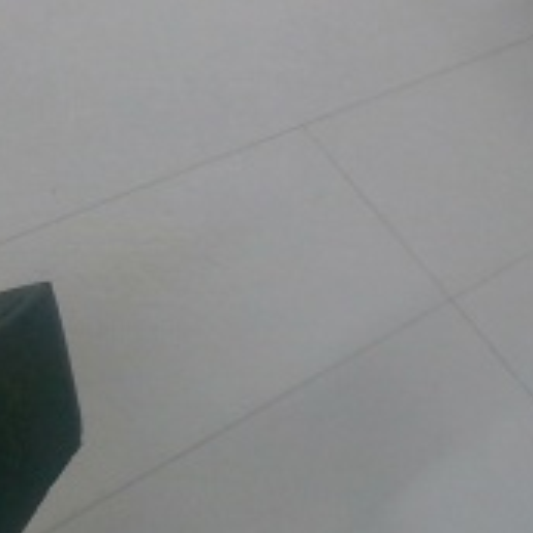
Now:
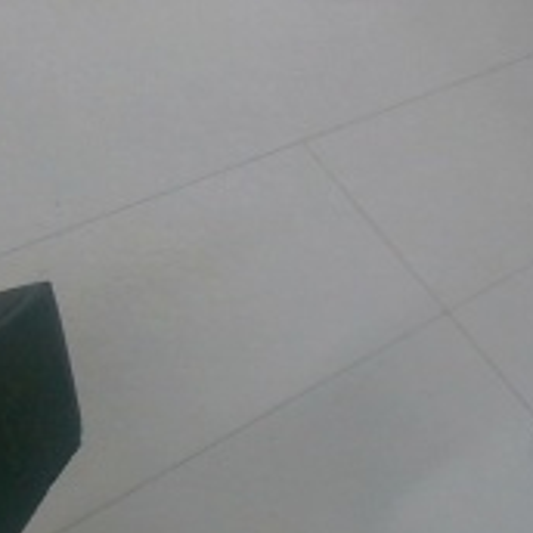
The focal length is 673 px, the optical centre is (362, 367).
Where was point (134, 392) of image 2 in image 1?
[134, 383]
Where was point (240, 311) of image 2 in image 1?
[241, 300]
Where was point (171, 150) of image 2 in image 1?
[171, 136]
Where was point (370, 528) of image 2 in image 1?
[373, 520]
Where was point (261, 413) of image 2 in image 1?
[263, 404]
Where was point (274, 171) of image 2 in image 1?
[275, 158]
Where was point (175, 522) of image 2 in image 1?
[176, 515]
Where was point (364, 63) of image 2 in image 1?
[366, 46]
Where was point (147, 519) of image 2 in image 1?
[148, 511]
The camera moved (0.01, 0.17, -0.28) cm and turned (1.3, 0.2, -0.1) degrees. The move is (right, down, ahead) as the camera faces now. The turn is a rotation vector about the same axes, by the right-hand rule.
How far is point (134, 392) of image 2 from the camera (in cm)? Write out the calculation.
Same point in image 1: (134, 383)
Lens distortion: small
With the camera's turn undone = (134, 383) rotated by (-1.3, -0.2, 0.1) degrees = (131, 398)
Shift in y = 398 - 392 = 6 px, too small to triangulate
Depth by eye ~ 20.0 cm
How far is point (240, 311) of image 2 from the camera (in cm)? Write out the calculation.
Same point in image 1: (241, 300)
Lens distortion: small
With the camera's turn undone = (241, 300) rotated by (-1.3, -0.2, 0.1) degrees = (239, 315)
Shift in y = 315 - 311 = 4 px, too small to triangulate
Depth by eye ~ 22.0 cm
